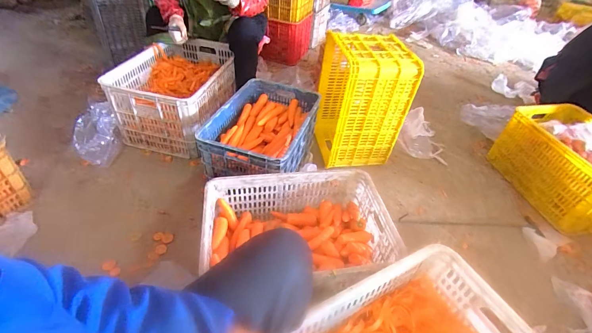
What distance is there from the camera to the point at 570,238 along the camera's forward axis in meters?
1.241

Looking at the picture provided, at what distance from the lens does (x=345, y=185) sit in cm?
103.2

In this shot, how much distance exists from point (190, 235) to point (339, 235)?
1.840 ft

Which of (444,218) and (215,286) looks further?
(444,218)

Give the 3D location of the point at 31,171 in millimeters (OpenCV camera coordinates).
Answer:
(-1177, 24, 1315)

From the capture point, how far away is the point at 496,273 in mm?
1076

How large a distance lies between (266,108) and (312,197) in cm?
55.3

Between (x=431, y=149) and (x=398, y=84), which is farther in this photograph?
(x=431, y=149)

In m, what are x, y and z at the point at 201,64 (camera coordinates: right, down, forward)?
(-0.523, -0.565, 1.638)

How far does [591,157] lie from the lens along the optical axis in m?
1.247

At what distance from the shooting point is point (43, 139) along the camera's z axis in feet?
4.548

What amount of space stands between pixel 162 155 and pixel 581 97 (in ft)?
6.743

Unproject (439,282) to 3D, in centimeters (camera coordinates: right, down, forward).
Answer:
(38.8, 31.5, 79.9)

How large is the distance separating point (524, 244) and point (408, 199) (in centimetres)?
46.7

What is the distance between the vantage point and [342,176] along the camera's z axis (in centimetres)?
99.6

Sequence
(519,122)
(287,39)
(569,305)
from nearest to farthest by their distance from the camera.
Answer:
(569,305) → (519,122) → (287,39)

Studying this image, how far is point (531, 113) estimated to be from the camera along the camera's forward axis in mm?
1468

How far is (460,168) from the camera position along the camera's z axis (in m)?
1.518

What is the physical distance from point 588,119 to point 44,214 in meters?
2.424

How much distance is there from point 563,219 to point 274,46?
1.936m

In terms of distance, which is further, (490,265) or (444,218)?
(444,218)

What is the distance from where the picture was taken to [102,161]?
1265mm

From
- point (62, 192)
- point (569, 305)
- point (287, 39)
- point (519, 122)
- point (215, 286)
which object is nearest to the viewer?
point (215, 286)
